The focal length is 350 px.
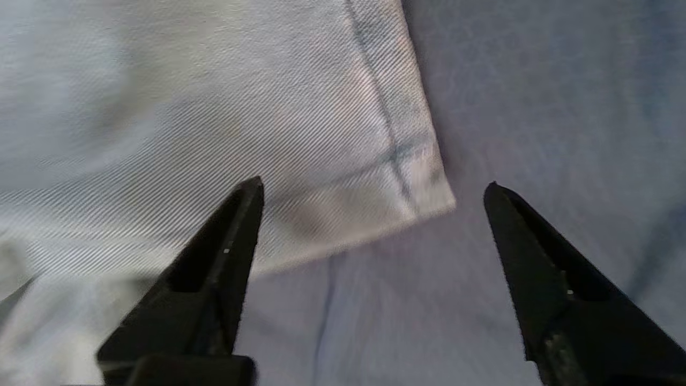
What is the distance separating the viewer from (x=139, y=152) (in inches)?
6.03

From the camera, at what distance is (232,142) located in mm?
150

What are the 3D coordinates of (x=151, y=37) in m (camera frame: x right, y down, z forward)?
(-0.076, -0.062, 0.135)

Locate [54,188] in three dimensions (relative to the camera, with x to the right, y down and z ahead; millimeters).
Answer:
(-137, -3, 161)

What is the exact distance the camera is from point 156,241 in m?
0.162

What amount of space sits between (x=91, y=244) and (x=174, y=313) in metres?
0.131

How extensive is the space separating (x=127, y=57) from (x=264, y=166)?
0.069 meters

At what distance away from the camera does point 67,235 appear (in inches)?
6.48

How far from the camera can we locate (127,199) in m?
0.157

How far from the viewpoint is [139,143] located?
0.499 feet

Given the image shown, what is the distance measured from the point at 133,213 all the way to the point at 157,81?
0.061 metres

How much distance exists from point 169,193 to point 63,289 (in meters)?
0.095

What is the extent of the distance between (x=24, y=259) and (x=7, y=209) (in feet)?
0.101

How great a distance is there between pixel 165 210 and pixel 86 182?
40mm

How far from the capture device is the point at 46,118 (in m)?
0.148

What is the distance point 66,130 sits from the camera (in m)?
0.150

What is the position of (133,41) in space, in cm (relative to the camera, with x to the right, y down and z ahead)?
(-8.4, -6.0, 13.5)

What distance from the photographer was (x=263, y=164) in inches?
5.95
